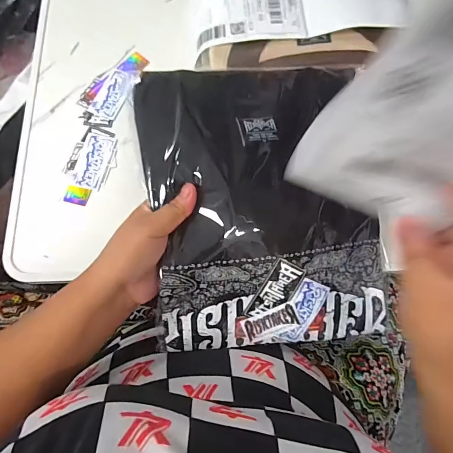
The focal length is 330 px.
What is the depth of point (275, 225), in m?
0.29
